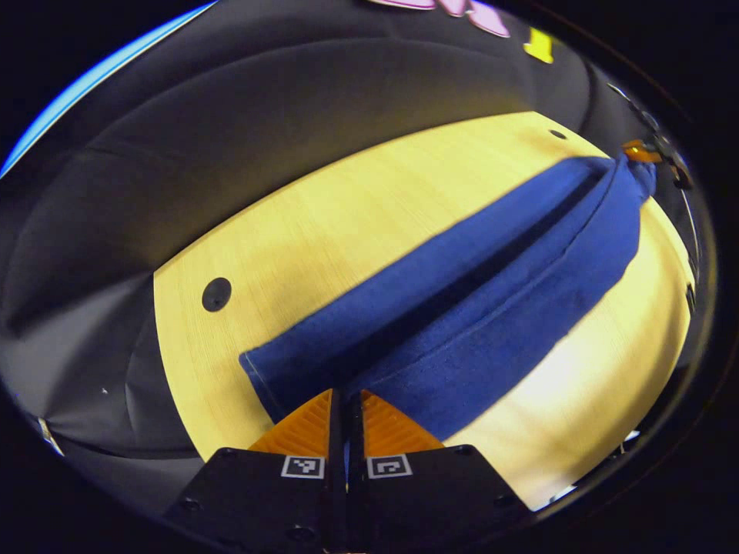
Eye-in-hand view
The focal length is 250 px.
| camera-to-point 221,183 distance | 260 millimeters |
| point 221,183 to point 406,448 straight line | 356 millimeters |
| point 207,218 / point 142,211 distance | 111 millimeters |
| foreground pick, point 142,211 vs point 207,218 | point 142,211 |
